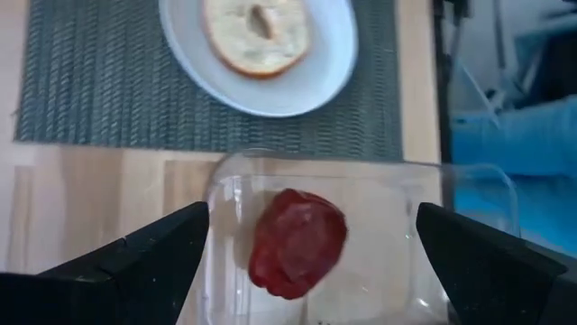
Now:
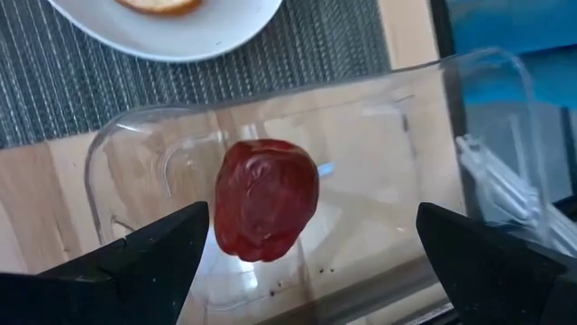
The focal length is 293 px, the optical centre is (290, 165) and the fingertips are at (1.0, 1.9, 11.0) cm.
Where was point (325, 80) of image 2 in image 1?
[354, 156]
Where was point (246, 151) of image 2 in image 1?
[298, 197]
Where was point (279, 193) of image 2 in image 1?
[320, 238]
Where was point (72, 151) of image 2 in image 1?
[140, 162]
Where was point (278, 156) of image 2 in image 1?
[323, 207]
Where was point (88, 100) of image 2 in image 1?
[167, 124]
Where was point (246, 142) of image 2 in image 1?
[294, 190]
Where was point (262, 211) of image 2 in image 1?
[304, 250]
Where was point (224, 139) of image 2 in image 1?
[272, 184]
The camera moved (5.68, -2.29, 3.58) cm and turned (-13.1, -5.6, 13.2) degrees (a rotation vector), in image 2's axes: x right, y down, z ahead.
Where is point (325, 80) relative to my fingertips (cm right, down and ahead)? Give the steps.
In image 1: (354, 156)
Lens distortion: small
With the camera's turn undone = (354, 156) rotated by (13.1, 5.6, -13.2) degrees = (376, 68)
Disparity in x = 376 - 325 = 51 px
Pixels from centre = 376 - 290 = 86 px
Depth = (focal length * move right - pixels from centre * move ahead) / disparity = (293 * 5.68 - 86 * 3.58) / 51 = (1664.24 - 307.88) / 51 = 1356.36 / 51 = 26.6 cm
Right of the camera = (x - centre x) * depth / focal length = (325 - 290) * 26.6 / 293 = 3.2 cm
Down from the camera = (y - centre y) * depth / focal length = (80 - 165) * 26.6 / 293 = -7.7 cm
From the fingertips = (right, down, depth) - fingertips = (3.2, -7.7, 26.6) - (1.0, 1.9, 11.0) = (2.2, -9.6, 15.6) cm
Is that point where the fingertips would close? no
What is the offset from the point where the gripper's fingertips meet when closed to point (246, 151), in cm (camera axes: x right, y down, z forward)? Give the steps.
In image 1: (298, 197)
Lens distortion: small
With the camera's turn undone = (298, 197) rotated by (13.1, 5.6, -13.2) degrees = (326, 124)
Disparity in x = 326 - 246 = 80 px
Pixels from centre = 326 - 290 = 36 px
Depth = (focal length * move right - pixels from centre * move ahead) / disparity = (293 * 5.68 - 36 * 3.58) / 80 = (1664.24 - 128.88) / 80 = 1535.36 / 80 = 19.2 cm
Right of the camera = (x - centre x) * depth / focal length = (246 - 290) * 19.2 / 293 = -2.9 cm
Down from the camera = (y - centre y) * depth / focal length = (151 - 165) * 19.2 / 293 = -0.9 cm
From the fingertips = (right, down, depth) - fingertips = (-2.9, -0.9, 19.2) - (1.0, 1.9, 11.0) = (-3.9, -2.8, 8.2) cm
Is that point where the fingertips would close? no
